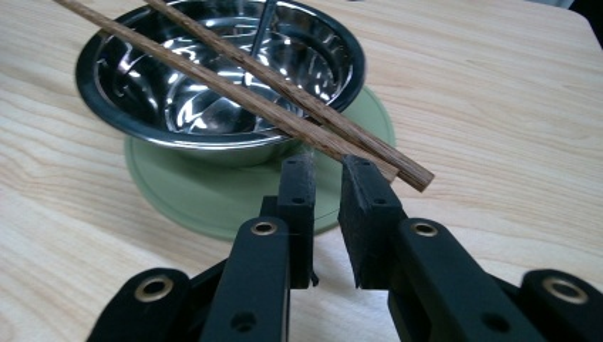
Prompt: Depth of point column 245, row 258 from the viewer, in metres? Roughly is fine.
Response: I'd estimate 0.06 m.

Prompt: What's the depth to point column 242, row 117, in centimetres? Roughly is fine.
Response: Point column 242, row 117 sits about 18 cm away.

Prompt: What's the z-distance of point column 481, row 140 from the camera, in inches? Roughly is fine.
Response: Maybe 8 in.

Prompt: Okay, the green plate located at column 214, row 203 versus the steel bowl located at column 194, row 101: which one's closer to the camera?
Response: The nearer one is the green plate.

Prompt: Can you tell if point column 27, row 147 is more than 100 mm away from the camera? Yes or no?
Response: yes

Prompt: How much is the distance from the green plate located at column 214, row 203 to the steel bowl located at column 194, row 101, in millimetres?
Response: approx 66 mm

